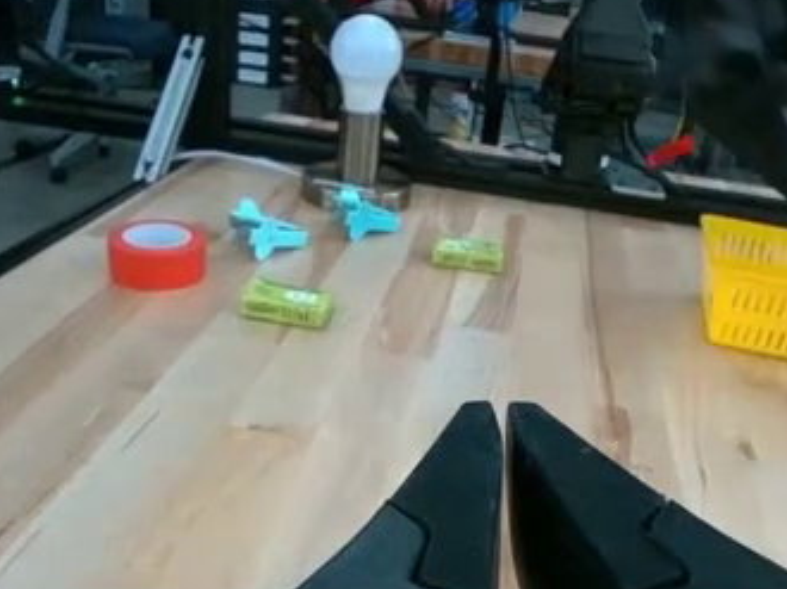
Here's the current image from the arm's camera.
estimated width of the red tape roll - 5.6 cm.
